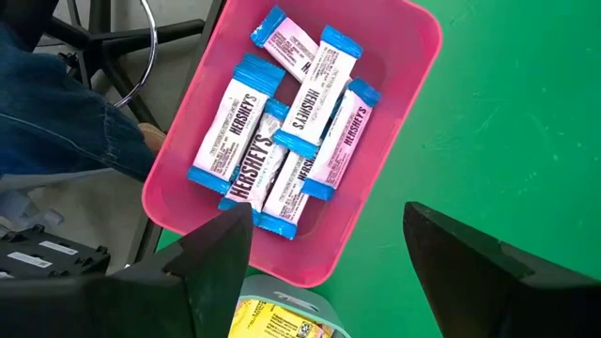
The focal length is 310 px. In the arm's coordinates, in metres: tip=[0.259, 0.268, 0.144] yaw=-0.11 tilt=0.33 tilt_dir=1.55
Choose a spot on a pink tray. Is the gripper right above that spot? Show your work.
Pink tray: at (394, 56)
Spot straight below the gripper: (319, 186)
Gap right in the picture ≈ 0.057 m
Gap up in the picture ≈ 0.098 m
Picture right, in the arm's axes = (cos(yaw), sin(yaw)) = (cos(-0.11), sin(-0.11)) = (0.994, -0.110)
Picture up, in the arm's axes = (-sin(yaw), cos(yaw)) = (0.110, 0.994)
Move = gap right · picture right + gap up · picture up = 0.057 · (0.994, -0.110) + 0.098 · (0.110, 0.994) = (0.067, 0.091) m
New position = tip + move = (0.259, 0.268) + (0.067, 0.091) = (0.326, 0.359) m
Length of the move = √(0.067² + 0.091²) = 0.113 m
Lined up (within 0.02 m)? 0.113 ≥ 0.02, so no
